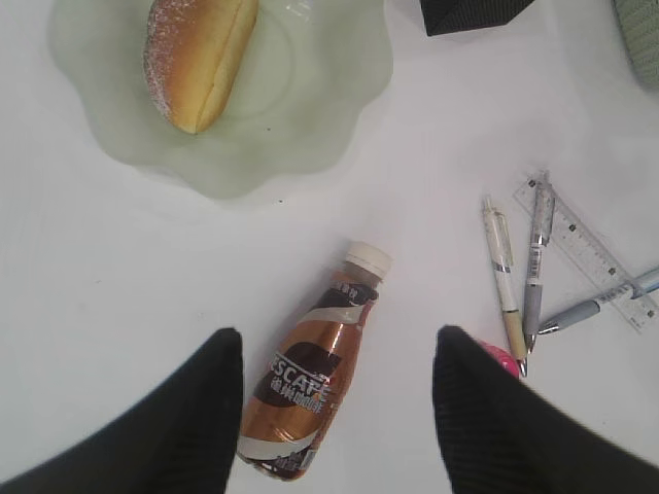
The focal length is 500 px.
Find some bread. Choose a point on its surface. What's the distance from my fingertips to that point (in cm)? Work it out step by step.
Where the fingertips would meet: pixel (340, 363), depth ≈ 12.0 cm
Bread: pixel (198, 38), depth ≈ 32.1 cm
Forward = object depth - fingertip depth = 32.1 - 12.0 = 20.1 cm
Right of the fingertips ≈ -8.6 cm
Down from the fingertips ≈ -15.3 cm
Total distance = sqrt(forward^2 + right^2 + down^2) = sqrt(20.1^2 + (-8.6)^2 + (-15.3)^2) = 26.7 cm
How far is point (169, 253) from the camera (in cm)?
37.0
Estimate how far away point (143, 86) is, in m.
0.354
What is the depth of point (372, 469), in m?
0.391
